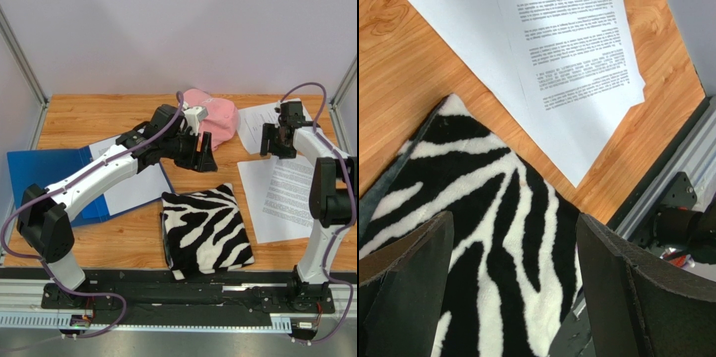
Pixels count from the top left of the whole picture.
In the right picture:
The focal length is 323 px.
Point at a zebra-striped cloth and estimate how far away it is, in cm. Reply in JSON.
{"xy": [492, 171], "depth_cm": 31.7}
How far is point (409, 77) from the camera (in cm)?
31.8
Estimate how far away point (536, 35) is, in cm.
39.0
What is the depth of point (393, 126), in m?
0.31
